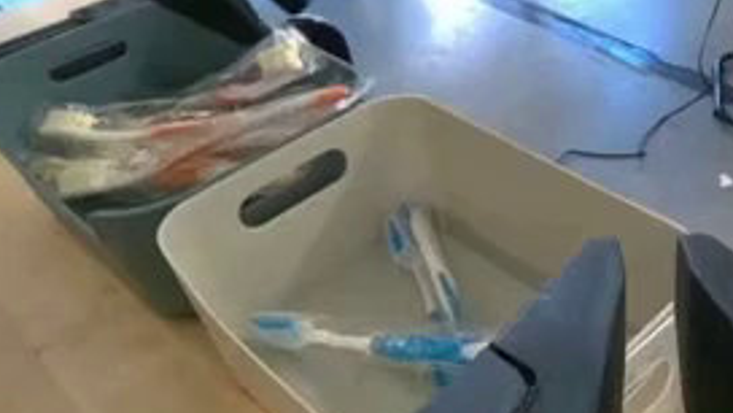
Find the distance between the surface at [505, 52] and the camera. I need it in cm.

228.6 centimetres or so.

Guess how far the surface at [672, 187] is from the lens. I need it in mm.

The camera is 1732 millimetres from the surface at [672, 187].

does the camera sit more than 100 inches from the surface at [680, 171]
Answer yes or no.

no

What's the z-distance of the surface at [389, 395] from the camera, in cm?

It's 37.7 centimetres away.

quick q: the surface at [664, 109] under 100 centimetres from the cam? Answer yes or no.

no

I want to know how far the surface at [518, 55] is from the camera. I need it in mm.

Looks like 2273 millimetres.

